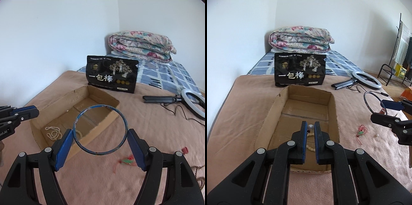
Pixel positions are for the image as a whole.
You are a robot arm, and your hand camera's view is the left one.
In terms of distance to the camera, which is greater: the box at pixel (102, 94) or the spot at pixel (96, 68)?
The spot at pixel (96, 68).
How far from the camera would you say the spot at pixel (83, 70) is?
68.9 centimetres.
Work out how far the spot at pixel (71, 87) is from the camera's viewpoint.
47.8 centimetres.
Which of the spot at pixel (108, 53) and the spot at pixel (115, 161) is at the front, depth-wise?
The spot at pixel (115, 161).
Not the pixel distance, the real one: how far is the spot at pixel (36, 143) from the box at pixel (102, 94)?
28.6 centimetres.
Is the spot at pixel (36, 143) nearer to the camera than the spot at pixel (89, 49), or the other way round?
The spot at pixel (36, 143).
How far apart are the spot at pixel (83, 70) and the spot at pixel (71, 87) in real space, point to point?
26.8 centimetres.
